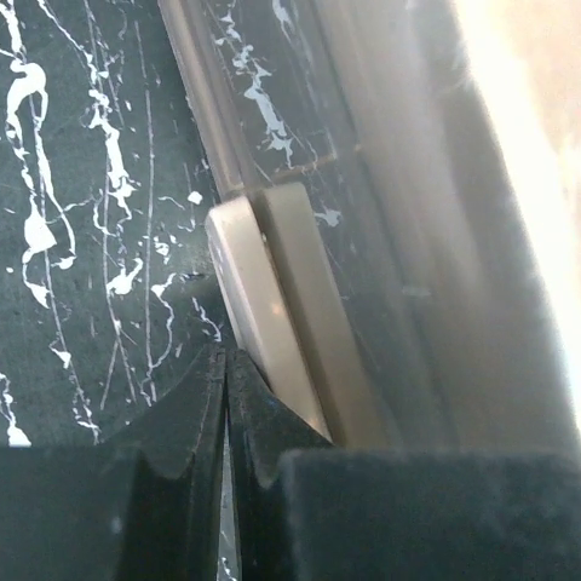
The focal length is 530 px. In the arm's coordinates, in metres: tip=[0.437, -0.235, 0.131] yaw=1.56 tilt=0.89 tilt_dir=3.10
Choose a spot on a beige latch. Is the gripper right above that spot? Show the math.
Beige latch: pixel (275, 301)
Going straight down, the gripper lands at: (220, 334)
Gap right in the picture: about 0.012 m
Gap up in the picture: about 0.016 m
Picture right, in the arm's axes = (cos(yaw), sin(yaw)) = (cos(1.56), sin(1.56)) = (0.011, 1.000)
Picture up, in the arm's axes = (-sin(yaw), cos(yaw)) = (-1.000, 0.011)
Move = gap right * picture right + gap up * picture up = 0.012 * (0.011, 1.000) + 0.016 * (-1.000, 0.011) = (-0.016, 0.012) m
Goal = tip + move = (0.437, -0.235) + (-0.016, 0.012) = (0.421, -0.223) m
Length of the move = sqrt((-0.016)^2 + 0.012^2) = 0.02000 m
Lined up (within 0.02 m)? 0.02000 >= 0.02, so no
